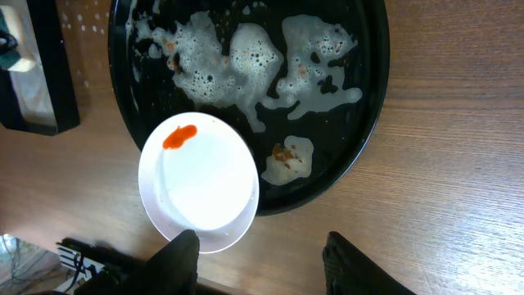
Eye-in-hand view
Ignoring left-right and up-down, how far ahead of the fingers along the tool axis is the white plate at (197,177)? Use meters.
approx. 0.247 m
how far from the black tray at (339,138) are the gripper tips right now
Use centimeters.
approx. 21.6 cm
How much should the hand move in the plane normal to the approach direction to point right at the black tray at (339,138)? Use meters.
right: 0.085 m, then down: 0.040 m
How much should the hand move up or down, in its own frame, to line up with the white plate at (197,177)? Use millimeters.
down: 122 mm
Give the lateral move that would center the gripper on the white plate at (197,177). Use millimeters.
left: 88 mm
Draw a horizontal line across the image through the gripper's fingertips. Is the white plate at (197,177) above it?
yes
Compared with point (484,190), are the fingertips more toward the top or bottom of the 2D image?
bottom
